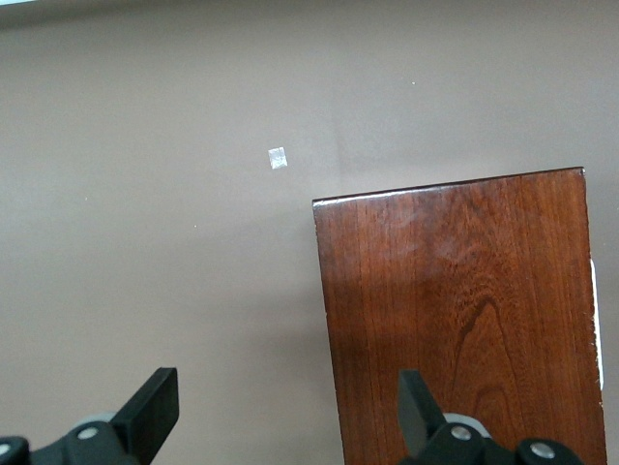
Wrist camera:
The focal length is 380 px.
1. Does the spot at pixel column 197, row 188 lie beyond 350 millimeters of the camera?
yes
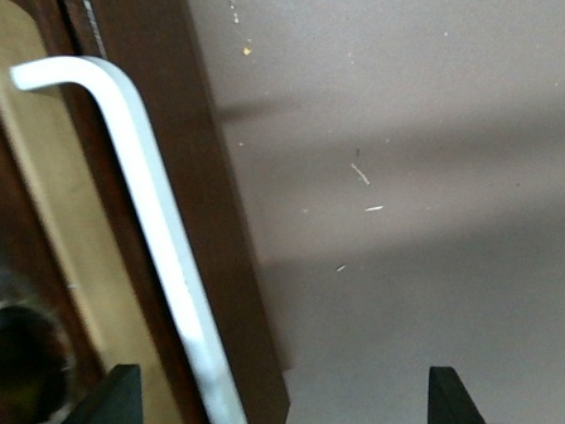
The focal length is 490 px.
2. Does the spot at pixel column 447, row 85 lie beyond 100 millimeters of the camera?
yes
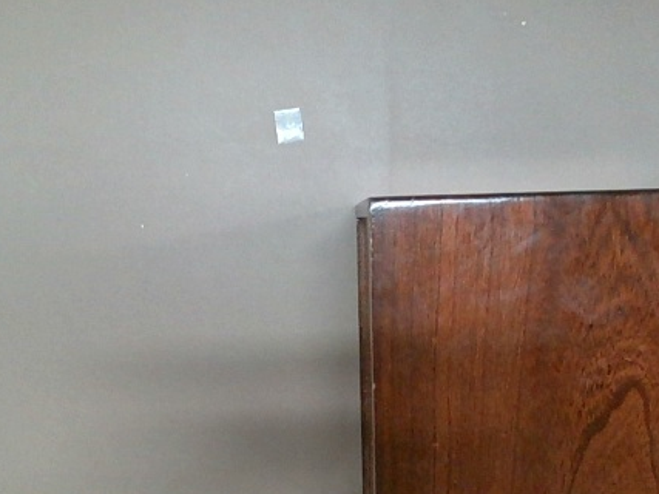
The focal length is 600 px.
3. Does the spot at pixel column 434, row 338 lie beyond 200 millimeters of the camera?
yes
